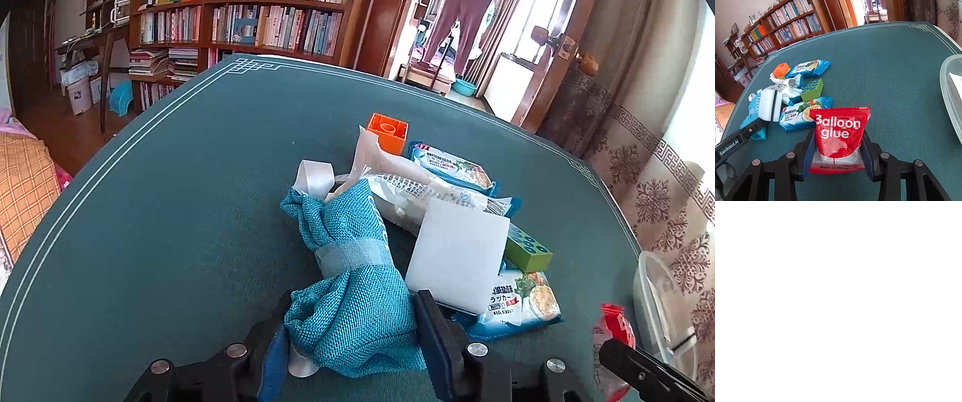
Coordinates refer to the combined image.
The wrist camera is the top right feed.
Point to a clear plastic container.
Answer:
(944, 81)

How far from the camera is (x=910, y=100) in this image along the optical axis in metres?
0.155

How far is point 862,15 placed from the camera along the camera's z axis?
235.1 cm

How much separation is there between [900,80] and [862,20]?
2.909 metres

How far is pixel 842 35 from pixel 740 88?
3.317m

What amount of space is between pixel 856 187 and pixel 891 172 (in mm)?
76

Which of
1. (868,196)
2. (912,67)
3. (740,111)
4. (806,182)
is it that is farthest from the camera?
(740,111)

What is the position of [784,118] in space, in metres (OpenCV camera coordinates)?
(-0.089, 0.031, 0.182)

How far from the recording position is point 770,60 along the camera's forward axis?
0.476 m

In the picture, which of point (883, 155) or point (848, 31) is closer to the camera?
point (883, 155)

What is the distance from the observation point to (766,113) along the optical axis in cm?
16.4

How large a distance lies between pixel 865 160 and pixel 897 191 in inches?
1.65

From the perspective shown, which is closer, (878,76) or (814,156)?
(814,156)

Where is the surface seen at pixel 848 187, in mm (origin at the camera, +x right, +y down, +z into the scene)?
(12, 100, 111)

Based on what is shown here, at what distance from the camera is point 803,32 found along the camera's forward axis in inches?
46.63

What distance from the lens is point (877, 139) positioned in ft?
0.455

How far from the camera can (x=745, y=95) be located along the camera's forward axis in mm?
361

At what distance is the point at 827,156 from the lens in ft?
0.325
